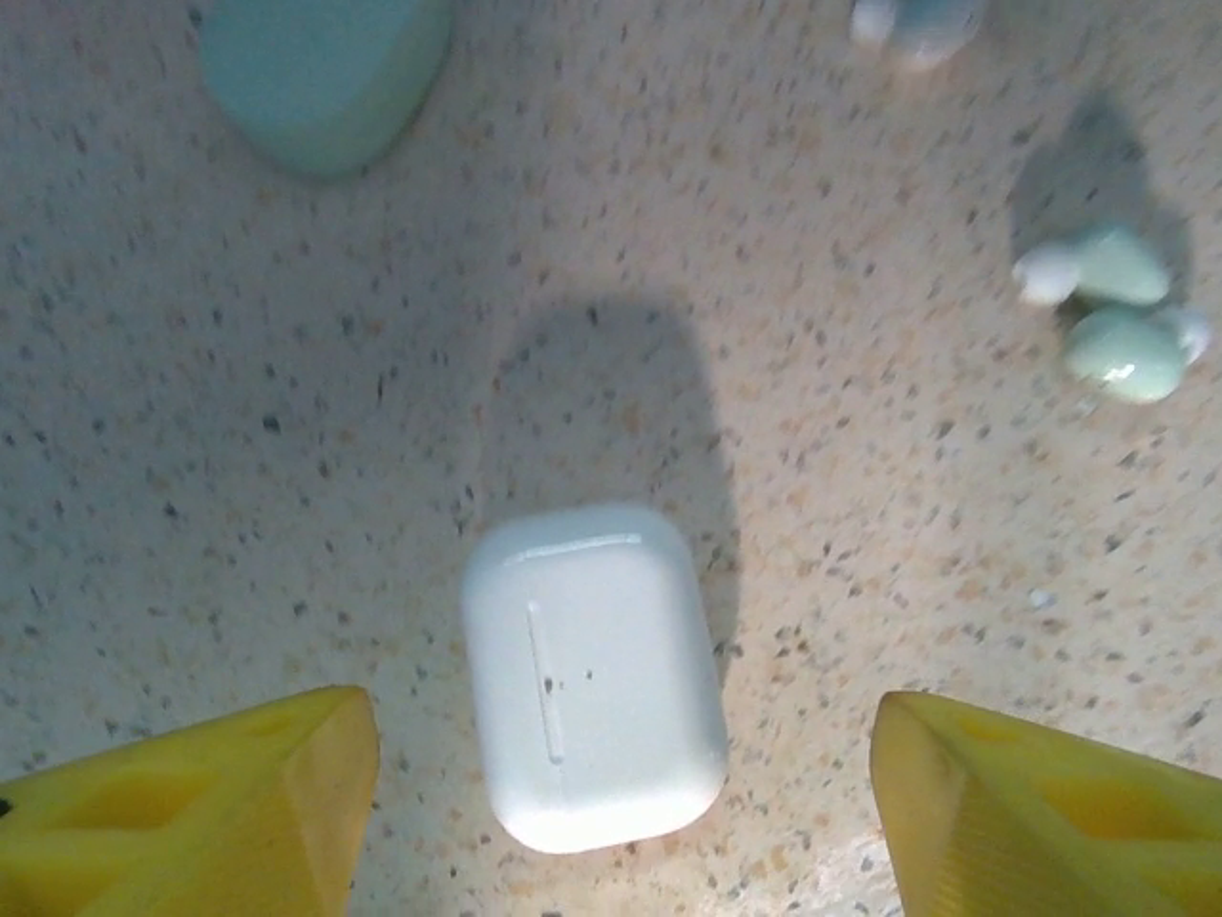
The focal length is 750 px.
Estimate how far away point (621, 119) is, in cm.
17.0
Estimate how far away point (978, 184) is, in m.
0.163
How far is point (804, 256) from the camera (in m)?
0.162
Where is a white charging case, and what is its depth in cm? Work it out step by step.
Position in the image: (600, 725)
Edges: (565, 513), (620, 843)
Size in pixels = sqrt((620 - 565)^2 + (843 - 513)^2) = 335 px
True size: about 5.8 cm
Depth = focal length * true size / size in pixels = 750 * 5.8 / 335 = 13.0 cm
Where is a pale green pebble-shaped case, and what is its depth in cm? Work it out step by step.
Position in the image: (319, 81)
Edges: (207, 88), (428, 88)
Size in pixels = 428 - 207 = 221 px
True size: about 4.5 cm
Depth = focal length * true size / size in pixels = 750 * 4.5 / 221 = 15.3 cm
